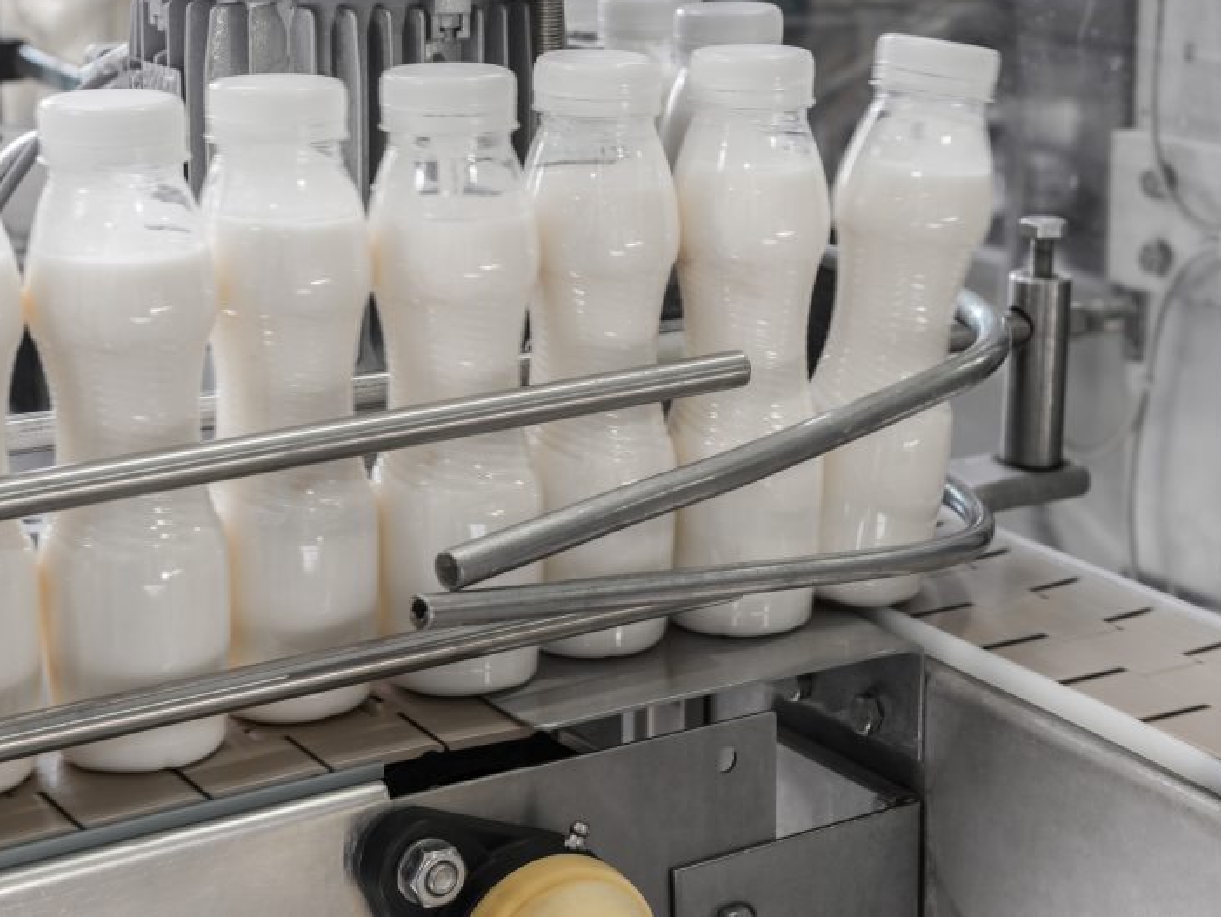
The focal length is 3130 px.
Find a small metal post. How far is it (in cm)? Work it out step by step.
Location: (1037, 352)
Edge pixels: (1032, 470), (1044, 216)
Apparent size = √((1044 - 1032)² + (470 - 216)²) = 254 px
Actual size ≈ 8.7 cm
Depth = focal length × actual size / apparent size = 3130 × 8.7 / 254 = 107.2 cm
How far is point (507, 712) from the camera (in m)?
0.842
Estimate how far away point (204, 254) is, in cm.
77.7
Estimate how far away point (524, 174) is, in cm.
85.8
